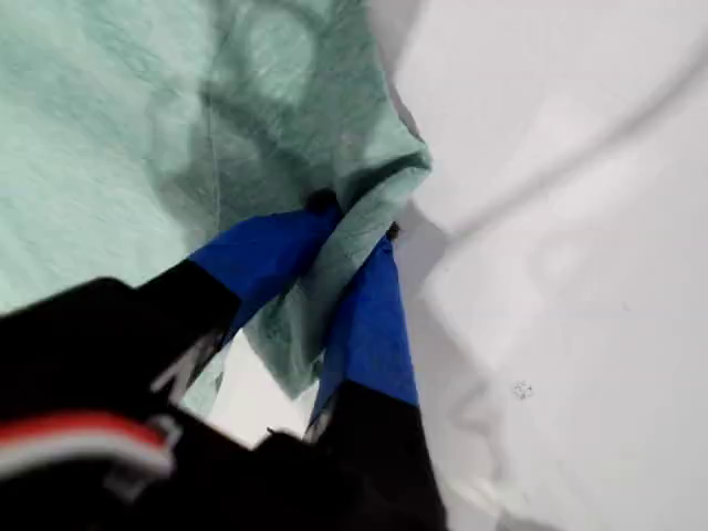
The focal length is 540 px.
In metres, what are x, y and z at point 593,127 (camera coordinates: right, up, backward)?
(0.063, 0.036, -0.143)

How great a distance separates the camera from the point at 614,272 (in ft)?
0.533

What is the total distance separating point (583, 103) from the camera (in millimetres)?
140

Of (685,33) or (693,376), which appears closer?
(685,33)

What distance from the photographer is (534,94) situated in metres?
0.142

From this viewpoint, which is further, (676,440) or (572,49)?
(676,440)

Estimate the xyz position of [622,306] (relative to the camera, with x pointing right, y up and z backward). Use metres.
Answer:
(0.083, -0.013, -0.168)

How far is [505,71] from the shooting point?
14.1cm

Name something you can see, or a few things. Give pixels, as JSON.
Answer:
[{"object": "tshirt", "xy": [134, 123]}]

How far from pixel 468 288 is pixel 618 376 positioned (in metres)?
0.059

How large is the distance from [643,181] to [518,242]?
0.036 m

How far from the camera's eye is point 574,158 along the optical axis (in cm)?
14.8

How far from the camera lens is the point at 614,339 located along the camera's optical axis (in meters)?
0.174

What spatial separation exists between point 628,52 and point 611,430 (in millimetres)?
129

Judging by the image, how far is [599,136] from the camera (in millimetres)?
143

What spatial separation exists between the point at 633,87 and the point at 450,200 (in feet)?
0.177

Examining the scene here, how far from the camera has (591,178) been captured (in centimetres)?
15.0
